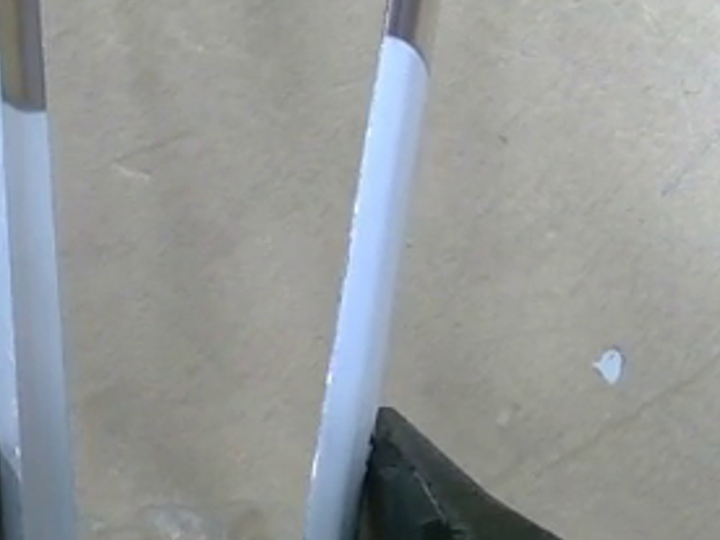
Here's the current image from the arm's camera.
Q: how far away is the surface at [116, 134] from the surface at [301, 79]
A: Approx. 37 mm
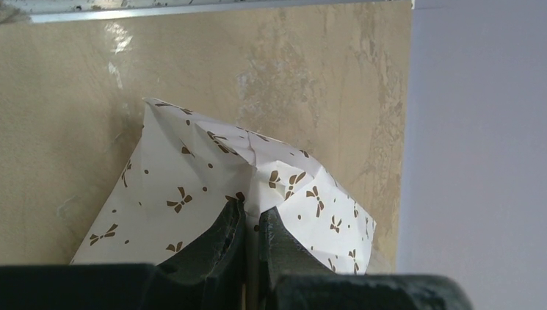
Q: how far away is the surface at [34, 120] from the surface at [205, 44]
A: Approx. 124 mm
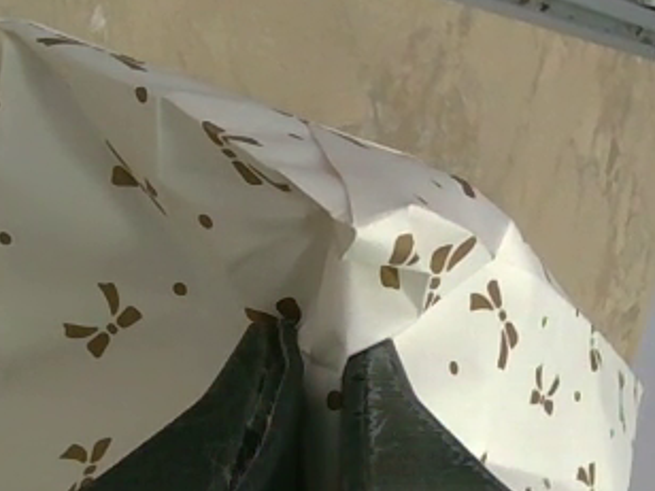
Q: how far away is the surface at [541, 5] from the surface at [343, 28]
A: Approx. 160 mm
